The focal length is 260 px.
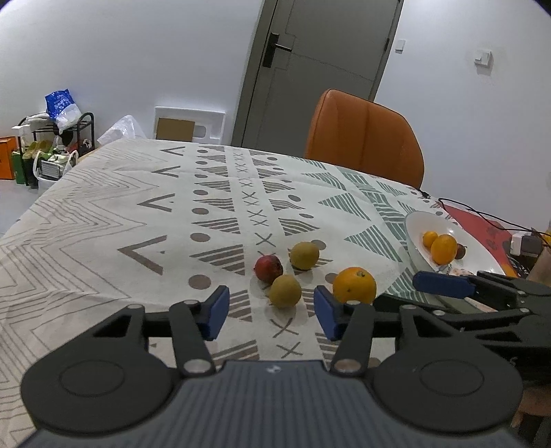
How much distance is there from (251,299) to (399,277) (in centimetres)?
17.3

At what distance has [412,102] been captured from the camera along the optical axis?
1.186m

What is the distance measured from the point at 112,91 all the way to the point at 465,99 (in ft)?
6.565

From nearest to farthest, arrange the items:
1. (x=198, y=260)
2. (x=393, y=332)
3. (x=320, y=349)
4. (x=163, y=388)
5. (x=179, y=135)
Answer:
(x=163, y=388)
(x=393, y=332)
(x=320, y=349)
(x=198, y=260)
(x=179, y=135)

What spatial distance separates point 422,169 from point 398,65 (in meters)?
1.022

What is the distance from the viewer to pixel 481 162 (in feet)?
2.546

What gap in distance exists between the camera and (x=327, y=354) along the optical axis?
0.174 meters

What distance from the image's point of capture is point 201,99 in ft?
4.654

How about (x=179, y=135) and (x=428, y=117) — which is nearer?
(x=428, y=117)

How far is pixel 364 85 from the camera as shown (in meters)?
1.480

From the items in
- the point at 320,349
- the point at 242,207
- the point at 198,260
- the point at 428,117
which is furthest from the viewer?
the point at 428,117

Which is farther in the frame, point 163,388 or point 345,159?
point 345,159

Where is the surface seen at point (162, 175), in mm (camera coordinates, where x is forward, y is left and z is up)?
(323, 152, 75)

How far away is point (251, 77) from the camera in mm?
1378

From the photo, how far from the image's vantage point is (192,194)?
0.300 meters

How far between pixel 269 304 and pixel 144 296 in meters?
0.100

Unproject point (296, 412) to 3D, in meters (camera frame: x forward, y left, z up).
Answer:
(0.044, -0.005, -0.038)

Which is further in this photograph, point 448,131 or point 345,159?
point 448,131

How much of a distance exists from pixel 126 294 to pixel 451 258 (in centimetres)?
37.8

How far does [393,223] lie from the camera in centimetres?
36.4

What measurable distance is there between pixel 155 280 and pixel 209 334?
11.7cm

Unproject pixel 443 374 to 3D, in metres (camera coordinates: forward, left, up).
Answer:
(0.047, -0.044, -0.037)

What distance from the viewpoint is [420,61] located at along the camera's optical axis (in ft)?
3.473
